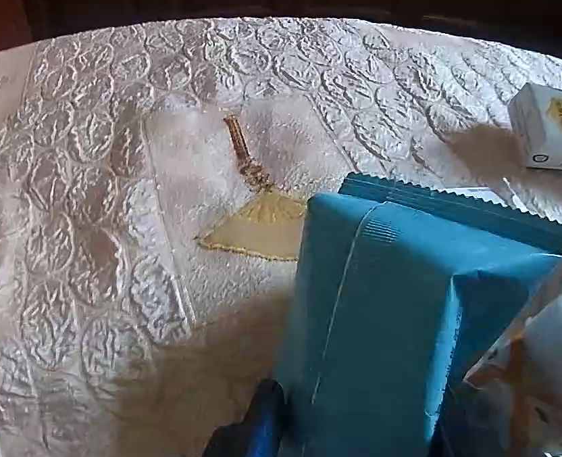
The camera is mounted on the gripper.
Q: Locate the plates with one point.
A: I'd need a view that shows the plates, and this one doesn't.
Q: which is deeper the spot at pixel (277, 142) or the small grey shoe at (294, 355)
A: I don't see the small grey shoe anywhere in the frame.
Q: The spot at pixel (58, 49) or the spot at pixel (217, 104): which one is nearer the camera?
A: Between the spot at pixel (58, 49) and the spot at pixel (217, 104), the lens is nearest to the spot at pixel (217, 104).
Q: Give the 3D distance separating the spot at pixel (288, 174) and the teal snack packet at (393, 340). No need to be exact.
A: The segment joining the spot at pixel (288, 174) and the teal snack packet at (393, 340) has a length of 133 millimetres.
